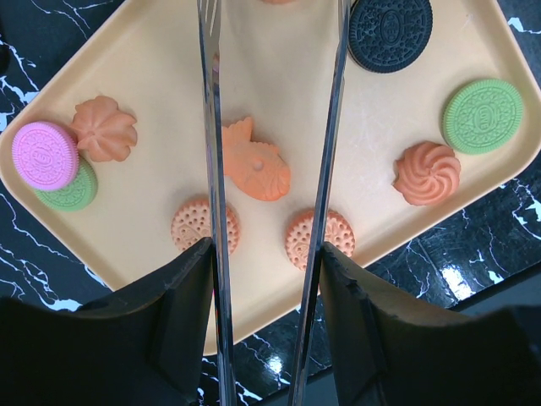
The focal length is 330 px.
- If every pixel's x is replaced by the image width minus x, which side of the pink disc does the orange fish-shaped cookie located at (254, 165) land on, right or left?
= left
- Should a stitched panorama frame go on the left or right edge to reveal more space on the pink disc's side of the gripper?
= left
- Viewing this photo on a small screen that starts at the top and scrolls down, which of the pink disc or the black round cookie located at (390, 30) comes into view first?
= the black round cookie
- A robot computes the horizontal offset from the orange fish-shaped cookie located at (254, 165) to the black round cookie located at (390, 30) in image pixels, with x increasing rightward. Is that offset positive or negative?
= positive
